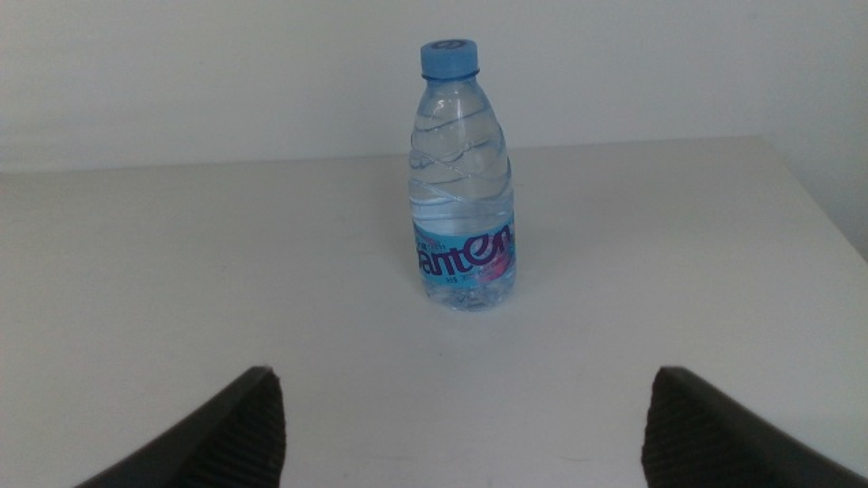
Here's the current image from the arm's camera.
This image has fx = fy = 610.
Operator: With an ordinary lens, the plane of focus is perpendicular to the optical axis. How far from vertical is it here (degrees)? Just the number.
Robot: 31
